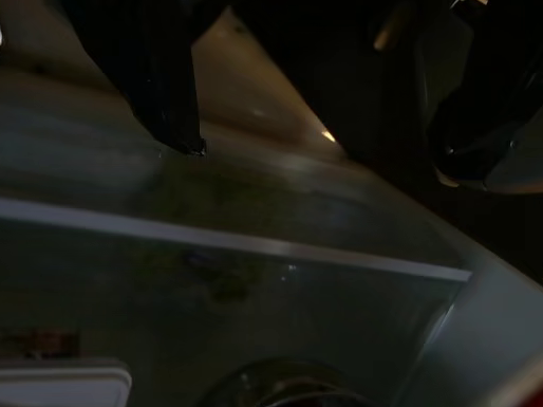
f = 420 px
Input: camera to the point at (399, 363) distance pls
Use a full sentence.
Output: The z-distance from the camera to the point at (399, 363) is 45.1 cm.
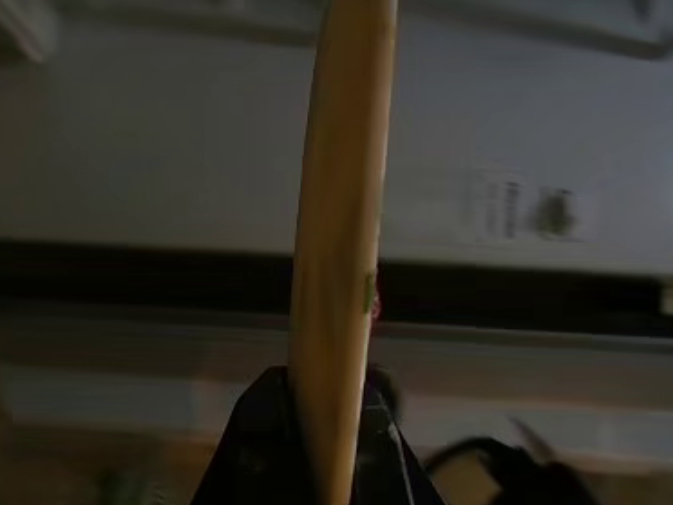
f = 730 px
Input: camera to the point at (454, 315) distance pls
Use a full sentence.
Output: The z-distance from the camera to the point at (454, 315) is 43.7 cm.
